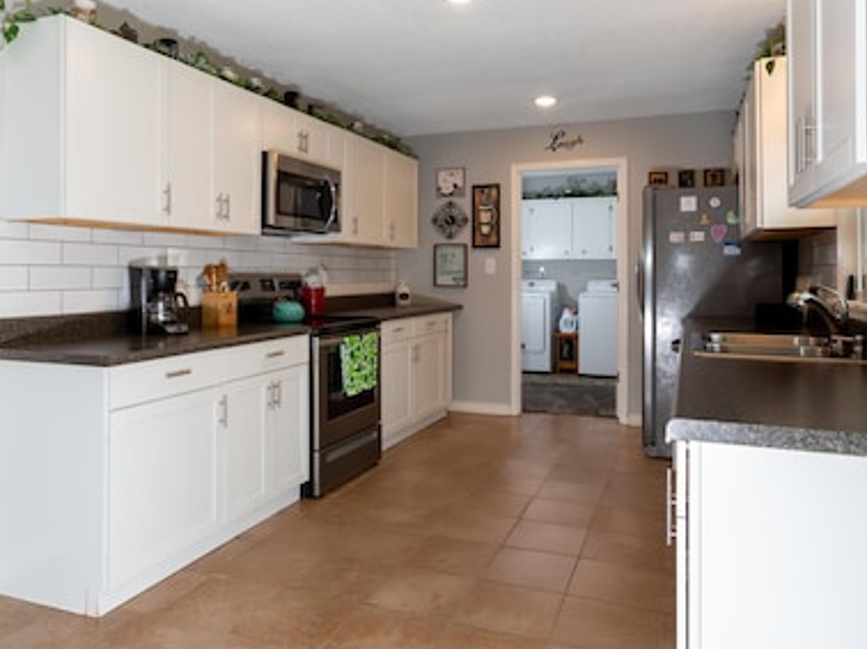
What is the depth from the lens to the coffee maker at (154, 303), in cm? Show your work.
Opposite edges: (158, 264), (158, 335)
Physical size across the view ~ 32.0 cm
Size in the image = 335 - 264 = 71 px
Focal length ~ 670 px
Depth = focal length * physical size / size in the image = 670 * 32.0 / 71 = 302.0 cm
